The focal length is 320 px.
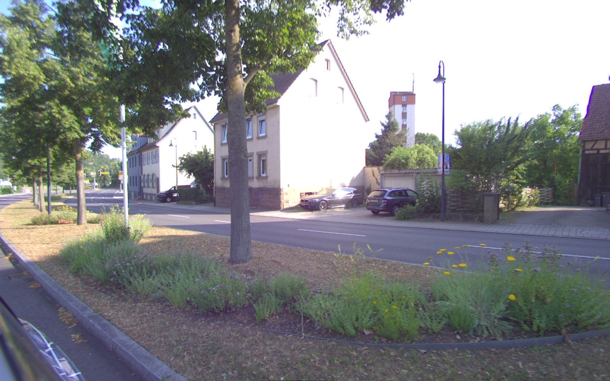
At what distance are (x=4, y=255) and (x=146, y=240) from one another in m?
3.21

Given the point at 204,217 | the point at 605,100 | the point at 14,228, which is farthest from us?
the point at 605,100

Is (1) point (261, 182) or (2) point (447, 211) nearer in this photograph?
(2) point (447, 211)

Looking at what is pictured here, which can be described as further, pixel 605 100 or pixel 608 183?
pixel 605 100

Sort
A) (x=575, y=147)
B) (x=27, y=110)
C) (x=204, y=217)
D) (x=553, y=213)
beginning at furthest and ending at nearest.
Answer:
(x=575, y=147)
(x=204, y=217)
(x=553, y=213)
(x=27, y=110)

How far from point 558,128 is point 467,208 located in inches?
899

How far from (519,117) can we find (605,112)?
46.3ft

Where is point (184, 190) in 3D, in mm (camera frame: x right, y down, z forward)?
(-11994, 153, 32829)

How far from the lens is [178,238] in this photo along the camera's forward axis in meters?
9.59

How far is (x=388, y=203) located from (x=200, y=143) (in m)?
31.5

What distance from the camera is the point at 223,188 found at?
88.2ft

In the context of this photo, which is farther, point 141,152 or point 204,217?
point 141,152

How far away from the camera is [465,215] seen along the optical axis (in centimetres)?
1348

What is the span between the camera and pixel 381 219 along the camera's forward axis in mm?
15861

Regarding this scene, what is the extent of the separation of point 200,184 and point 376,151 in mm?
26237

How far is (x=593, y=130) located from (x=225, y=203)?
2909 cm

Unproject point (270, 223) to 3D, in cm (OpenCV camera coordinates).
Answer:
(-149, 165, 1573)

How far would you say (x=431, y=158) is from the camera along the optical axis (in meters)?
24.5

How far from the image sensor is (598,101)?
25.5 metres

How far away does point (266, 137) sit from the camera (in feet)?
73.0

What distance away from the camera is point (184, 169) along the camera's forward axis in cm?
3231

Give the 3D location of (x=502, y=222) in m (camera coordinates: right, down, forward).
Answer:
(8.17, 1.28, 12.80)

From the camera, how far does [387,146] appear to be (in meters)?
49.7
